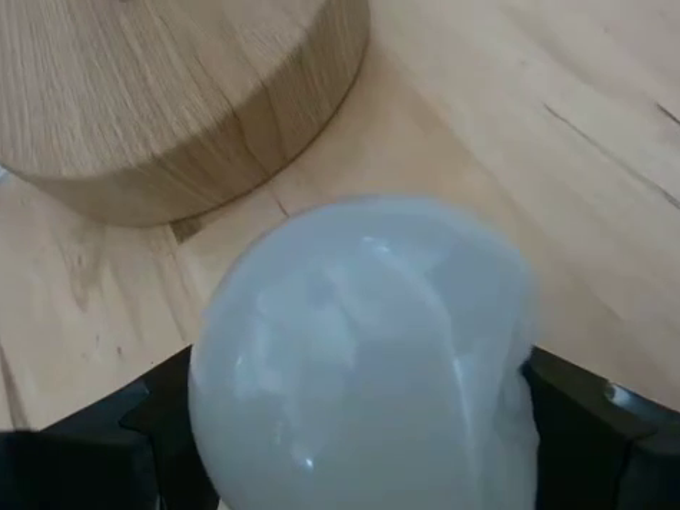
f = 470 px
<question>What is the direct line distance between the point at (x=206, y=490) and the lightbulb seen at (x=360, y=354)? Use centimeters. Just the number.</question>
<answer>3.4</answer>
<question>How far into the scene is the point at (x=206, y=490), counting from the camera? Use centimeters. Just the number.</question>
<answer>7.4</answer>
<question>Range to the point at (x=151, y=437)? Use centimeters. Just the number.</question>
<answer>5.5</answer>
